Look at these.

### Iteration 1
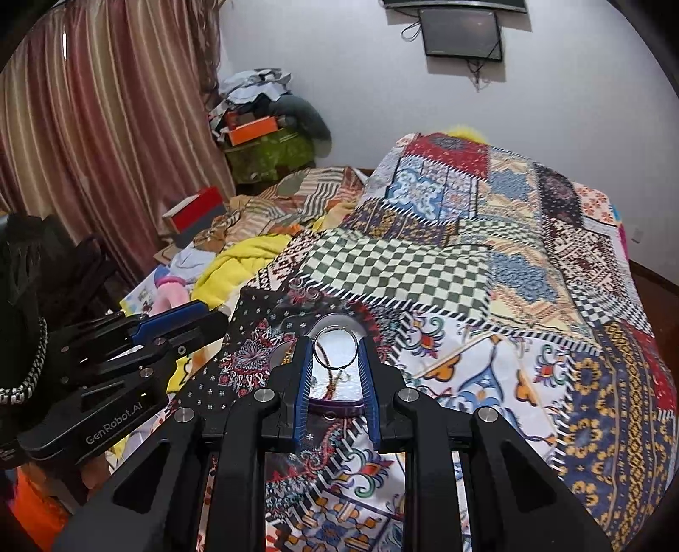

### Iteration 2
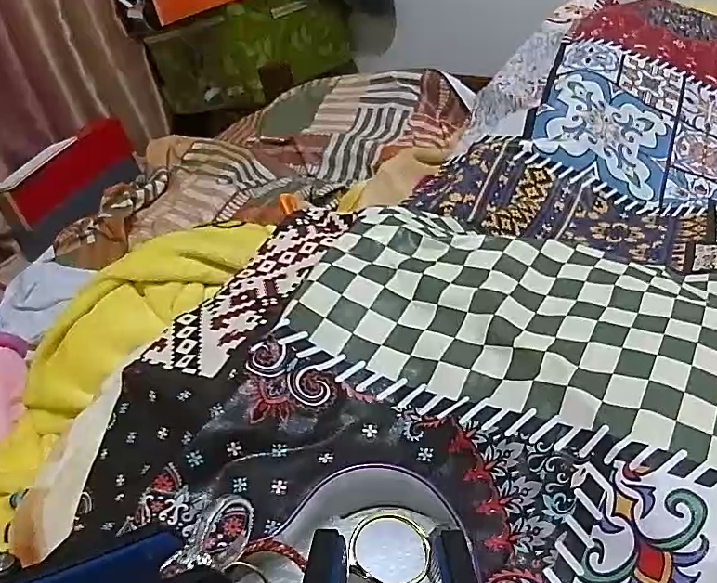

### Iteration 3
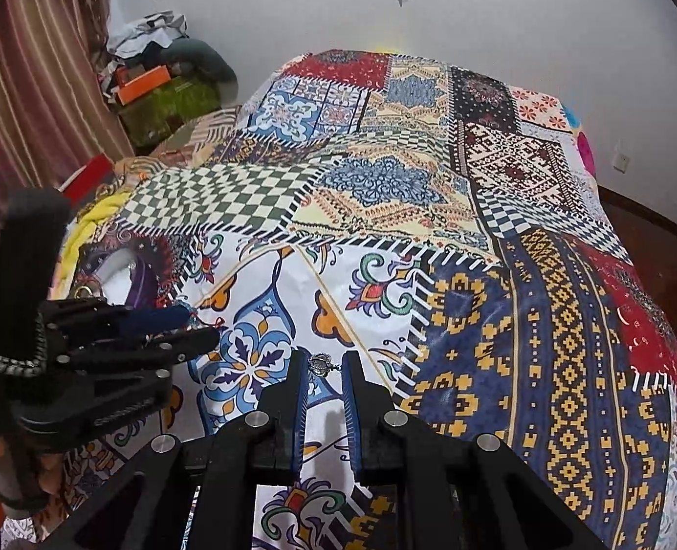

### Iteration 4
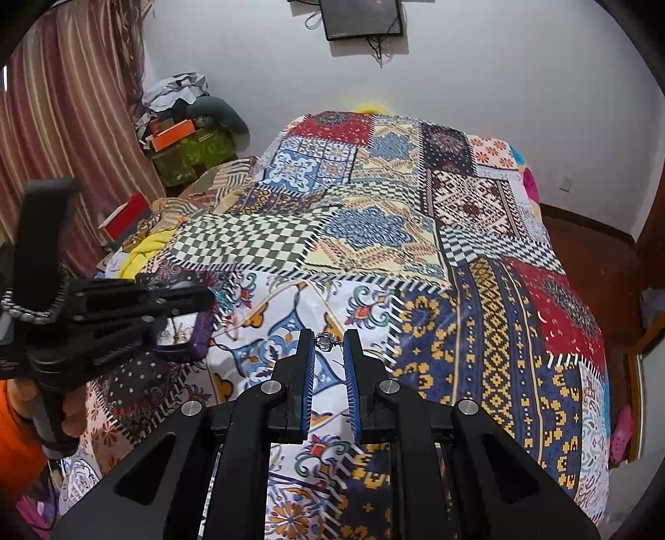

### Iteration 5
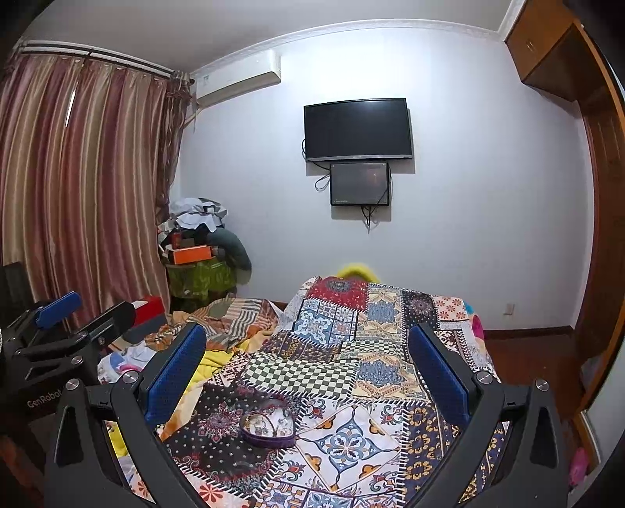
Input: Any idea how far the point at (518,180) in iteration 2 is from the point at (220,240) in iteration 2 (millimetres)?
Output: 242
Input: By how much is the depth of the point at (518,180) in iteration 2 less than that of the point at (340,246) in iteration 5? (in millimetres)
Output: 1262
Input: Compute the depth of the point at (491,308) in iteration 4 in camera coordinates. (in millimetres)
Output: 196
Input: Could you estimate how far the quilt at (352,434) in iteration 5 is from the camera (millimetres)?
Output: 339
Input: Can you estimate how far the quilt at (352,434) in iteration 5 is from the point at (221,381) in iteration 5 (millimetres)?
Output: 312
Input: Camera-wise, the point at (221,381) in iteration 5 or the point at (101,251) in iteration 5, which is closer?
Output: point at (221,381) in iteration 5
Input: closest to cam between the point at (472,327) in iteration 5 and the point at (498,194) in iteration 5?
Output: point at (472,327) in iteration 5
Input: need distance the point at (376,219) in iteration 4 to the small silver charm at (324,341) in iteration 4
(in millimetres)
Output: 224
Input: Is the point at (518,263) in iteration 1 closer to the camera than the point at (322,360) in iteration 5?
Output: yes
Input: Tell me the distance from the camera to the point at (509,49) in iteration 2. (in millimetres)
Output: 1440
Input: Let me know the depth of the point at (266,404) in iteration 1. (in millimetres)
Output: 72
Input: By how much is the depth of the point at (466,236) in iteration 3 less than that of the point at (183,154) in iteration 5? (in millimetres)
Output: 1817
